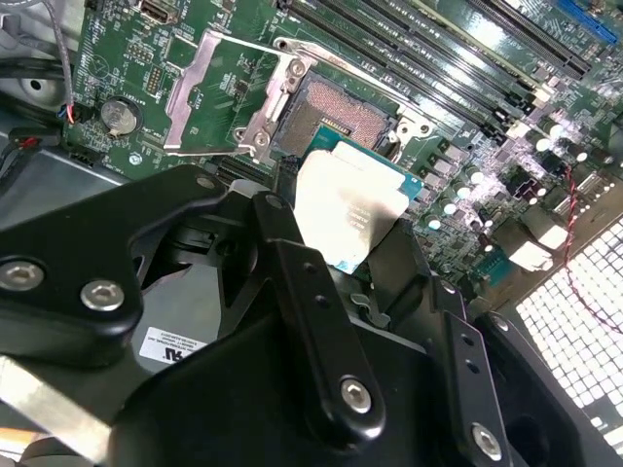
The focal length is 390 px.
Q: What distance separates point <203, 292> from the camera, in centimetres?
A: Relative to the camera, point <203, 292> sits at a depth of 21.5 centimetres.
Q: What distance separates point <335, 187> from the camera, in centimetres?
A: Relative to the camera, point <335, 187> sits at a depth of 14.7 centimetres.
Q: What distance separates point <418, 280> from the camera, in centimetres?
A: Relative to the camera, point <418, 280> sits at a depth of 13.1 centimetres.
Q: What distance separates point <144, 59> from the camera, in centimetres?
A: Relative to the camera, point <144, 59> sits at a depth of 20.9 centimetres.
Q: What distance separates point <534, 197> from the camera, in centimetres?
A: Relative to the camera, point <534, 197> sits at a depth of 24.1 centimetres.
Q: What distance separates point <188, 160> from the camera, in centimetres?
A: Relative to the camera, point <188, 160> sits at a depth of 24.1 centimetres.
